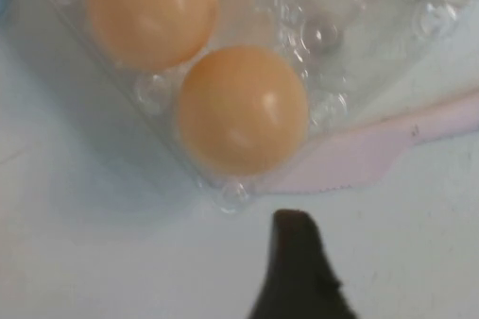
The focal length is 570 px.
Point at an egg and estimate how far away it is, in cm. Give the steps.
Location: (243, 112)
Edge pixels: (177, 111), (308, 111)
Apparent size = 308 - 177 = 131 px
Real size ≈ 4.0 cm
Depth = focal length × real size / apparent size = 570 × 4.0 / 131 = 17.4 cm
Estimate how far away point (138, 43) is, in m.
0.167
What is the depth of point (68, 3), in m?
0.206
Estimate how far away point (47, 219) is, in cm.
21.2
